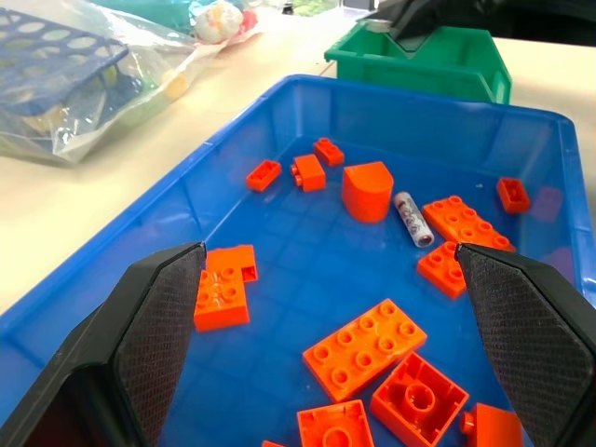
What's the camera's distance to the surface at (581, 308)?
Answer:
6.4 centimeters
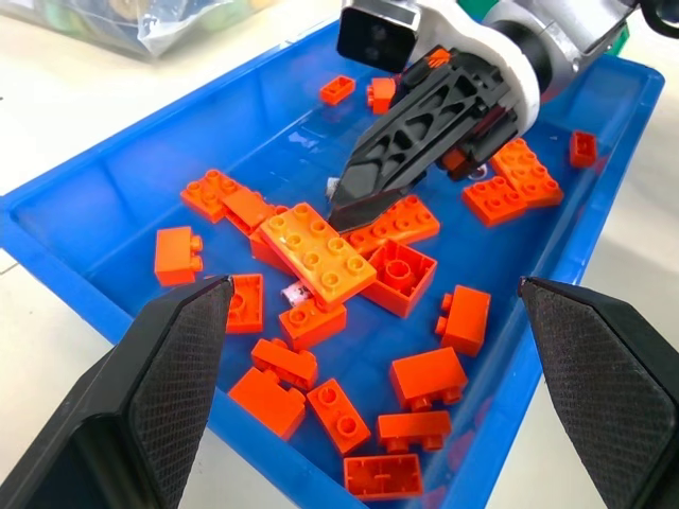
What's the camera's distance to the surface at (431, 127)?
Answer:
17.8 centimeters
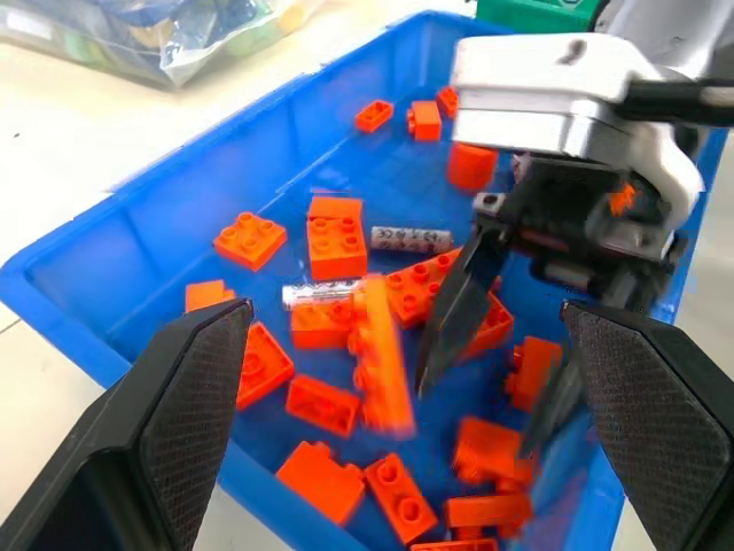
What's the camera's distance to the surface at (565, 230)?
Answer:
14.1 centimeters
